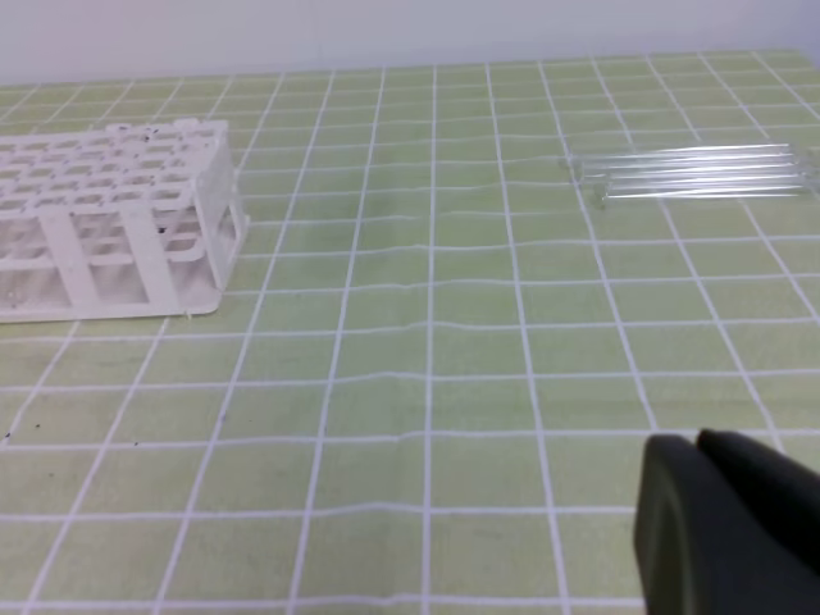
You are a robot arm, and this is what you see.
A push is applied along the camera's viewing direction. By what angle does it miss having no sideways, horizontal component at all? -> 55°
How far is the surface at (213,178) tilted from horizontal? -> 88°
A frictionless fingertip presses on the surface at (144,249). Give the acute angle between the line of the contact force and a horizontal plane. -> 0°
